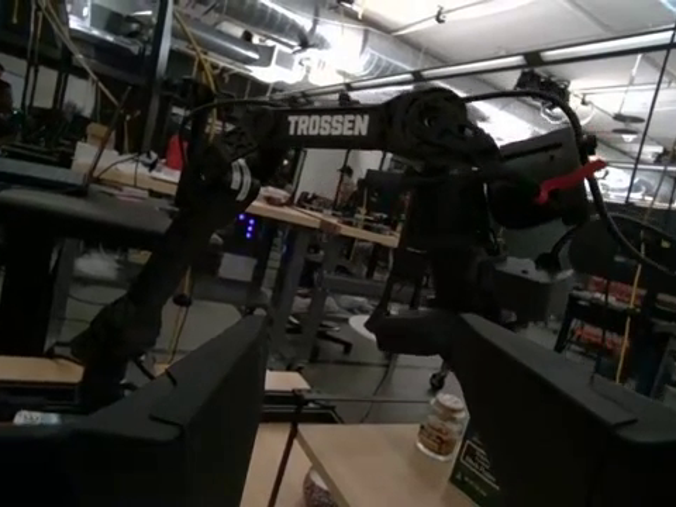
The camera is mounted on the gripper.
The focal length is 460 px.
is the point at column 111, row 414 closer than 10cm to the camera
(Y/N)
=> Y.
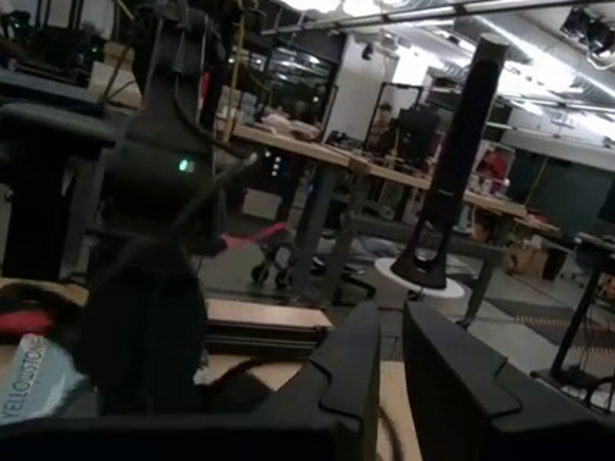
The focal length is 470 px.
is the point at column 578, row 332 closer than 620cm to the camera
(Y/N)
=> Y.
